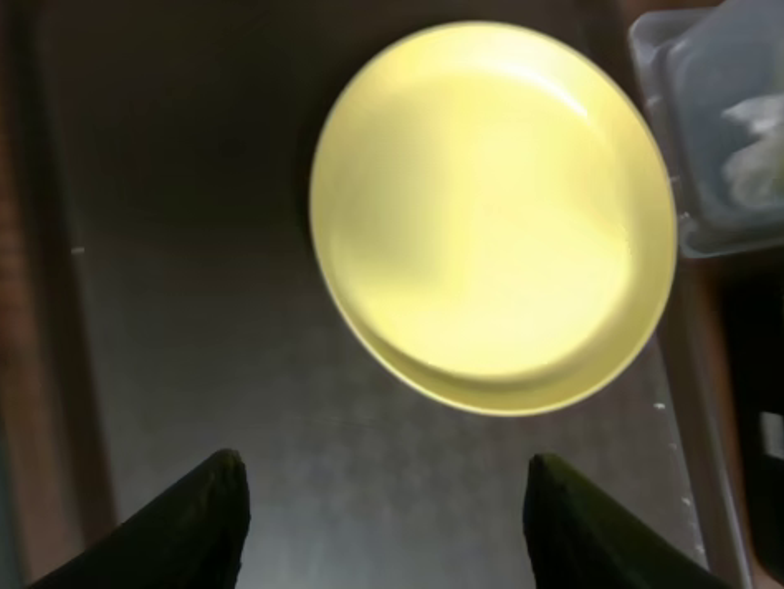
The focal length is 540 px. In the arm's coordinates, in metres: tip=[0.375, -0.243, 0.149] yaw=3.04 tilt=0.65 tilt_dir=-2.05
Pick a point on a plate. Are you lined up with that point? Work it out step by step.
Plate: pixel (495, 219)
Going straight down, the gripper lands at: (287, 412)
Offset right in the image: about 0.099 m
Offset up in the image: about 0.094 m
Image right, in the arm's axes = (cos(yaw), sin(yaw)) = (cos(3.04), sin(3.04)) = (-0.995, 0.101)
Image up, in the arm's axes = (-sin(yaw), cos(yaw)) = (-0.101, -0.995)
Move = offset right * image right + offset up * image up = 0.099 * (-0.995, 0.101) + 0.094 * (-0.101, -0.995) = (-0.108, -0.084) m
Goal = tip + move = (0.375, -0.243) + (-0.108, -0.084) = (0.267, -0.327) m
Length of the move = sqrt((-0.108)^2 + (-0.084)^2) = 0.137 m
Lined up (within 0.02 m)? 0.137 >= 0.02, so no
